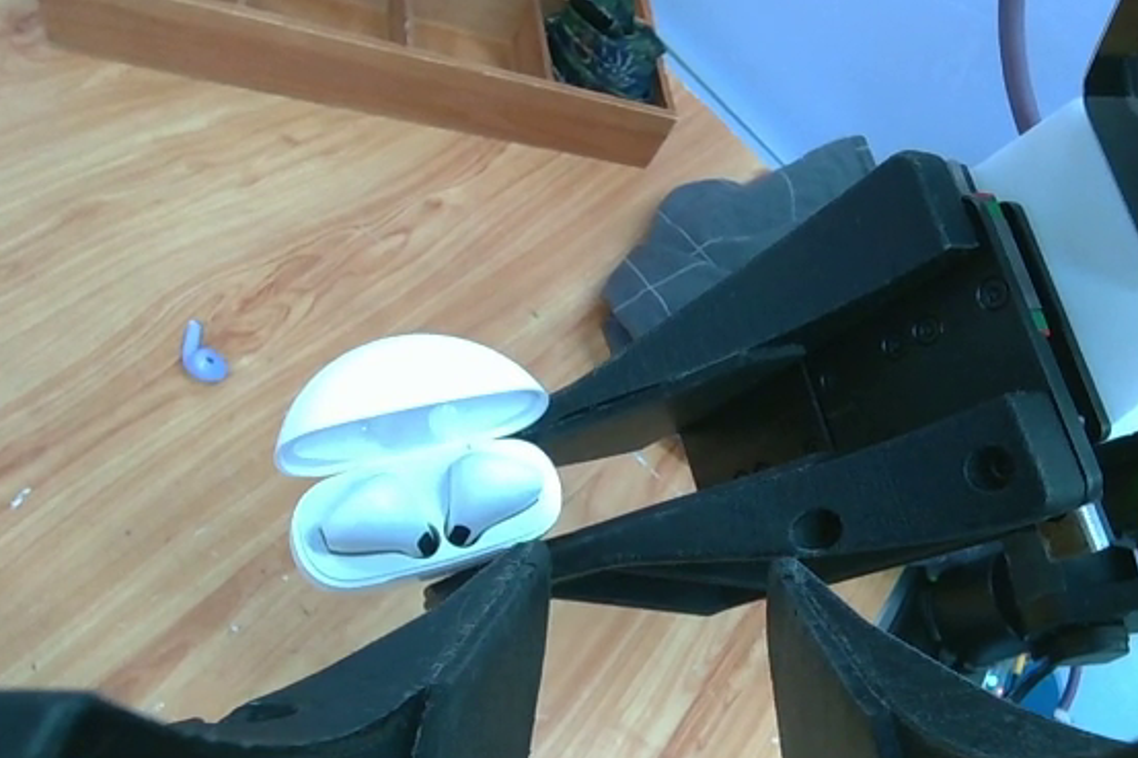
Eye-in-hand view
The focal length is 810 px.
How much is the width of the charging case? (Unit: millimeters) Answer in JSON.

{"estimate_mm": 38}

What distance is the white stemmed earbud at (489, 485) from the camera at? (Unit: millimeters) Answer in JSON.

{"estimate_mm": 144}

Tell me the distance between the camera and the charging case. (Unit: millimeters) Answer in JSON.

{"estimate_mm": 130}

